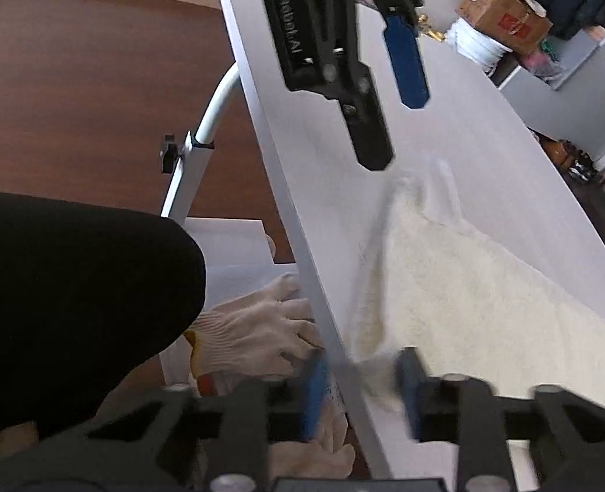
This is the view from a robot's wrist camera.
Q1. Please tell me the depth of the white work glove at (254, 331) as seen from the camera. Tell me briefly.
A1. 17.8 inches from the camera.

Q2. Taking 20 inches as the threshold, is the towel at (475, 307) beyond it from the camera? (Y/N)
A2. N

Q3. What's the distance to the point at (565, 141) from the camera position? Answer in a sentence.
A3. It's 99.8 inches away.

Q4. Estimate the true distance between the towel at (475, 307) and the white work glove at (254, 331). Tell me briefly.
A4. approx 11.3 inches

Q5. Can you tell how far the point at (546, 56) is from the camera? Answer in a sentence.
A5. I'd estimate 74.0 inches.

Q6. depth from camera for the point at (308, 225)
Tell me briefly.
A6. 7.5 inches, roughly.

